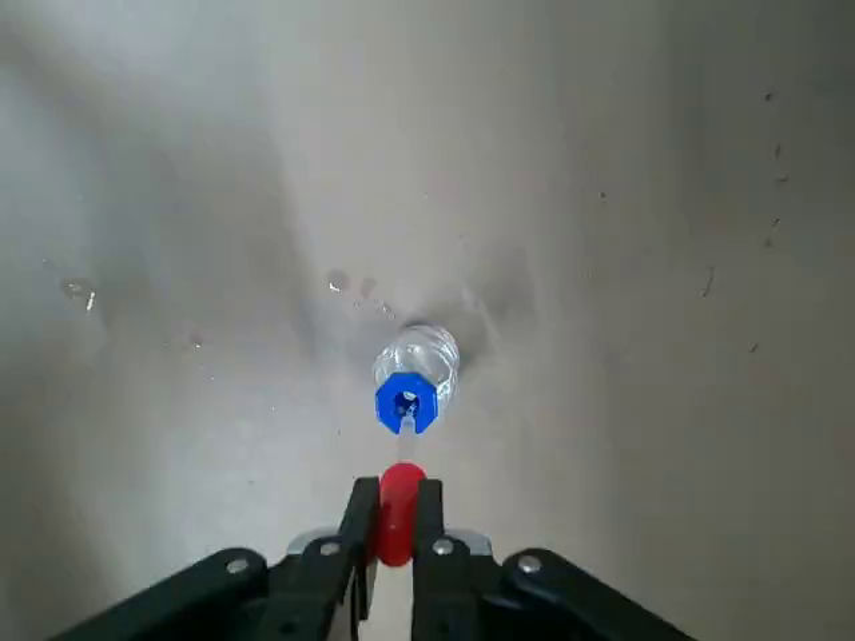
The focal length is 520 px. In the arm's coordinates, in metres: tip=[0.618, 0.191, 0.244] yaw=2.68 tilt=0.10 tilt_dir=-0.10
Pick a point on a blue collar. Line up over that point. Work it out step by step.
Blue collar: pixel (408, 397)
Where the gripper would land: (441, 372)
Gap right in the picture ≈ -0.017 m
Gap up in the picture ≈ -0.010 m
Picture right, in the arm's axes = (cos(yaw), sin(yaw)) = (cos(2.68), sin(2.68)) = (-0.895, 0.445)
Picture up, in the arm's axes = (-sin(yaw), cos(yaw)) = (-0.445, -0.895)
Move = gap right × picture right + gap up × picture up = -0.017 × (-0.895, 0.445) + (-0.010) × (-0.445, -0.895) = (0.020, 0.001) m
Target = tip + move = (0.618, 0.191) + (0.020, 0.001) = (0.638, 0.192) m
Distance to move = √(0.020² + 0.001²) = 0.02002 m
Lined up to begin with (within 0.02 m)? 0.02002 ≥ 0.02, so no
